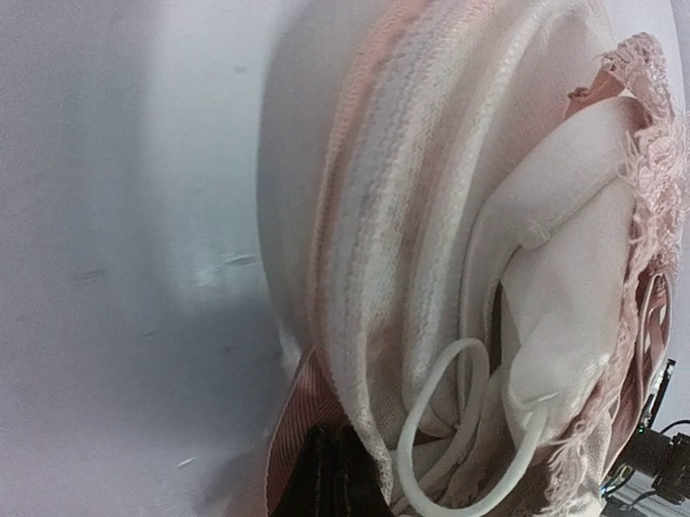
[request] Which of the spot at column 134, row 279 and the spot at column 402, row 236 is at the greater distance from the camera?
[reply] The spot at column 402, row 236
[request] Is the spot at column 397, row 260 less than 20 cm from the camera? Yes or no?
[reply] Yes
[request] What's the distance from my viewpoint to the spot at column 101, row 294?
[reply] 6 cm
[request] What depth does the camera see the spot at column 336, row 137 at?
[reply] 8 cm
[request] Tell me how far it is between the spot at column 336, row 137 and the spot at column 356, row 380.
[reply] 6 cm
